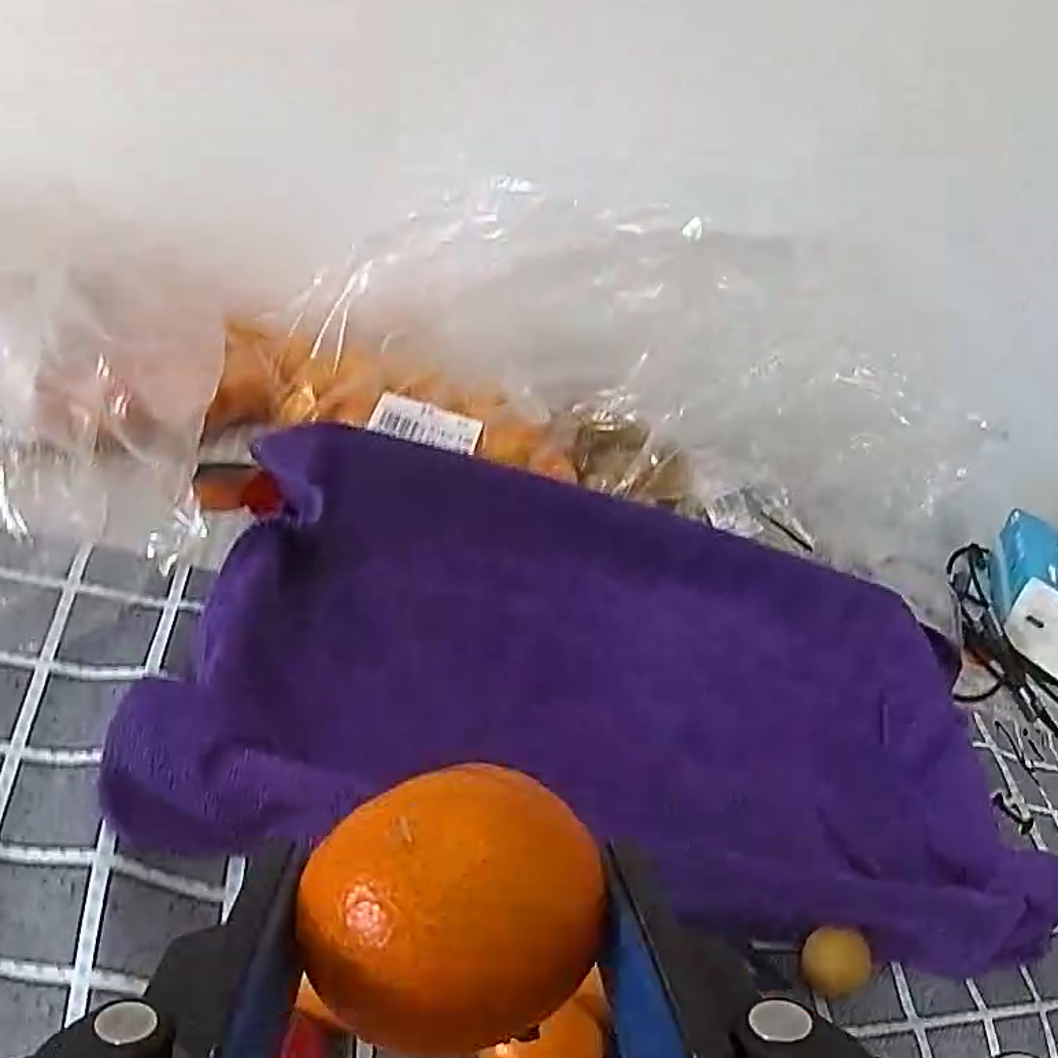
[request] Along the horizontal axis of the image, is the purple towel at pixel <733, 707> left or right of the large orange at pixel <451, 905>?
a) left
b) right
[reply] b) right
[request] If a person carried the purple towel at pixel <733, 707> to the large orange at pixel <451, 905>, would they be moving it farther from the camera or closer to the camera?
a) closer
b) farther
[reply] a) closer
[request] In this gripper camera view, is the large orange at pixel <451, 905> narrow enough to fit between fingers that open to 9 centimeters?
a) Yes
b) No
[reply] a) Yes
